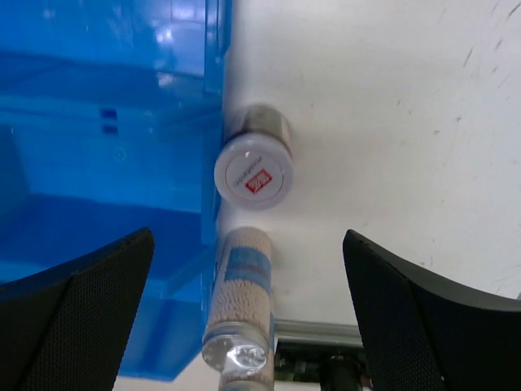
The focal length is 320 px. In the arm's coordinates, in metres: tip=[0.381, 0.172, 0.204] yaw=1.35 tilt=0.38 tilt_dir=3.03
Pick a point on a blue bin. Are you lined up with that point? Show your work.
Blue bin: at (111, 85)
Spot straight below the gripper: (258, 159)
Error right in the image ≈ -0.113 m
Error up in the image ≈ 0.046 m
Image right, in the arm's axes = (cos(yaw), sin(yaw)) = (cos(1.35), sin(1.35)) = (0.219, 0.976)
Image up, in the arm's axes = (-sin(yaw), cos(yaw)) = (-0.976, 0.219)
Move = error right * image right + error up * image up = -0.113 * (0.219, 0.976) + 0.046 * (-0.976, 0.219) = (-0.070, -0.100) m
New position = tip + move = (0.381, 0.172) + (-0.070, -0.100) = (0.311, 0.072) m
Distance to move = sqrt((-0.070)^2 + (-0.100)^2) = 0.122 m
Lined up (within 0.02 m)? 0.122 >= 0.02, so no
